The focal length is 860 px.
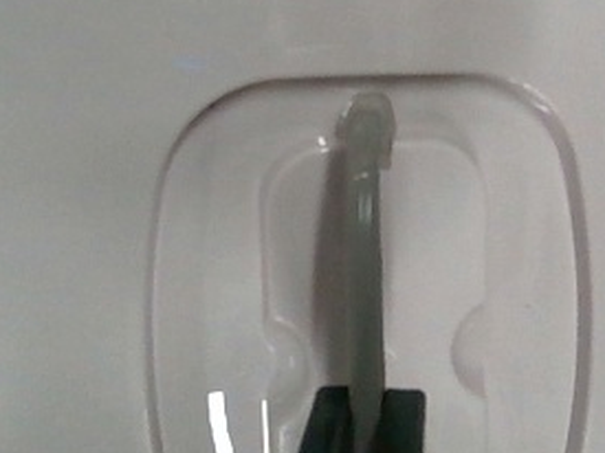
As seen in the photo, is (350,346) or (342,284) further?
(342,284)

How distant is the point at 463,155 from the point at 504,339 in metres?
0.047

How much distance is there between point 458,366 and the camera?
0.679ft

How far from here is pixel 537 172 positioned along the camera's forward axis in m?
0.199

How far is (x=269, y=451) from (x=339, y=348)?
3.0cm

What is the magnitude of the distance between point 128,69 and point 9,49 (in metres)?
0.024

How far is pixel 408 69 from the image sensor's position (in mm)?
192

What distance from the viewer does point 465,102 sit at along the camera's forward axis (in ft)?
0.643

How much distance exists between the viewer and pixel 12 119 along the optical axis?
0.622ft

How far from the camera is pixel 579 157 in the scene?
7.78 inches

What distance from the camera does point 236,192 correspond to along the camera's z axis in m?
0.199

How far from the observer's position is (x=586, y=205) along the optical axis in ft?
0.656

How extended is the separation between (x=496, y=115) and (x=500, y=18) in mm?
23

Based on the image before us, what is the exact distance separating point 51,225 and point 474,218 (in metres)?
0.095

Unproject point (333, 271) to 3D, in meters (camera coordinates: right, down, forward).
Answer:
(0.007, 0.010, 0.199)

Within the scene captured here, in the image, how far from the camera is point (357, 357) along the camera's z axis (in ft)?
0.522

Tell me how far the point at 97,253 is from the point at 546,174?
10.5 cm

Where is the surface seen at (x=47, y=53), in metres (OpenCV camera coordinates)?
(-0.054, -0.037, 0.187)

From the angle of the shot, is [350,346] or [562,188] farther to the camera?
[562,188]

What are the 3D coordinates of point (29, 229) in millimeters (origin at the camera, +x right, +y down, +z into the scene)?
(-58, 0, 195)
